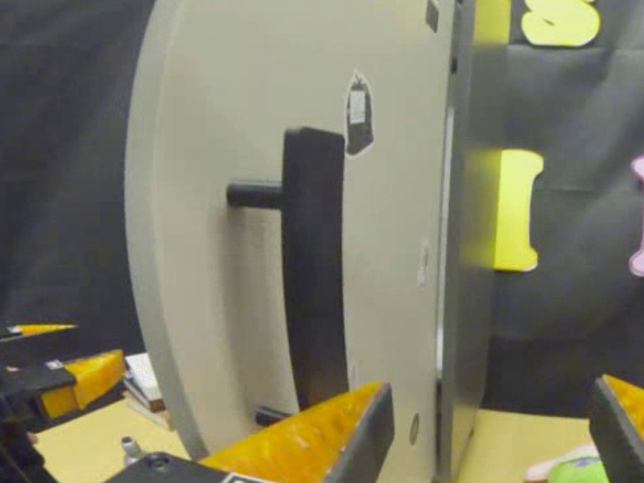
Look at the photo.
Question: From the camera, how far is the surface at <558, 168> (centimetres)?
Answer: 65.8 cm

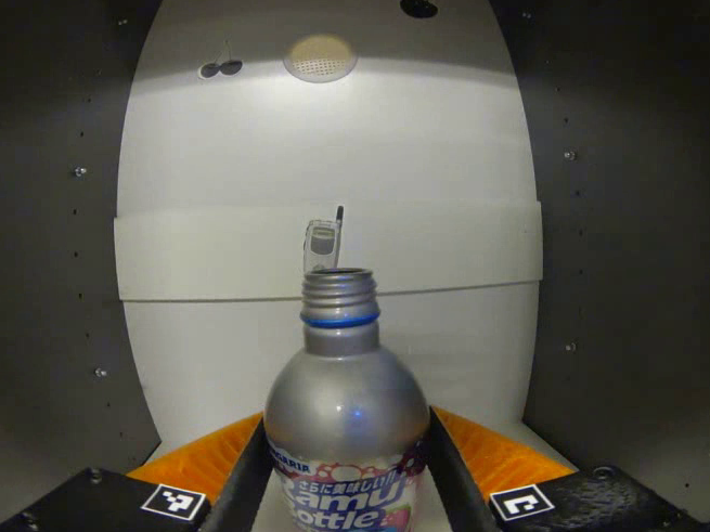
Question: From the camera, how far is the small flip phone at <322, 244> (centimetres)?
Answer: 23.2 cm

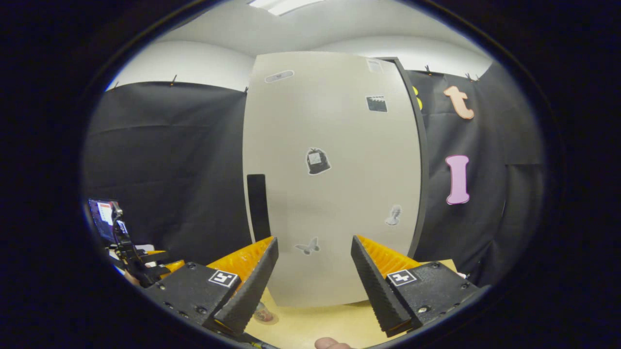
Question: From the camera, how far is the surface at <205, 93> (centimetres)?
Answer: 69.0 cm

